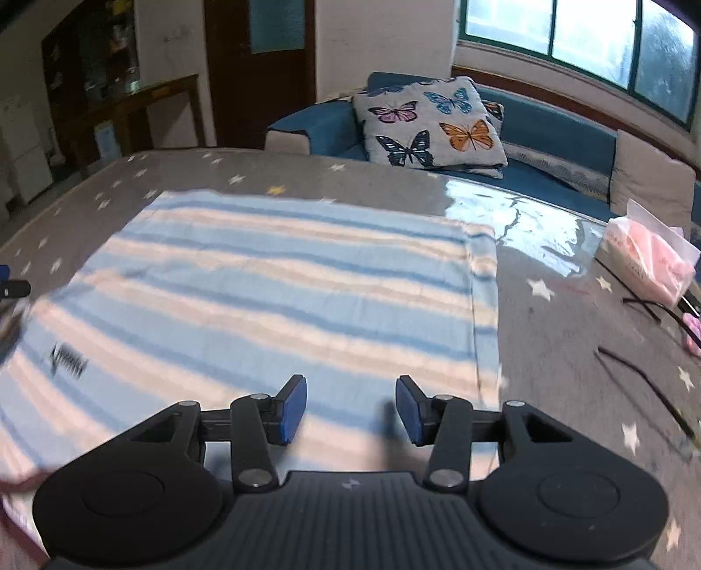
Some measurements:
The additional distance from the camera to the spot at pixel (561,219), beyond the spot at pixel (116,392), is 19.1 cm.
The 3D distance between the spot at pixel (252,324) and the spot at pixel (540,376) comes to 21.3 cm.
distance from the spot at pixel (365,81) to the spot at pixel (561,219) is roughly 171.4 cm
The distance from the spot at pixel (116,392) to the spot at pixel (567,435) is 25.2 cm.
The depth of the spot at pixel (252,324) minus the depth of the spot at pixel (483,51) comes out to -132.6 cm.
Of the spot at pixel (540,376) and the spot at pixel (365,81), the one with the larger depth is the spot at pixel (365,81).
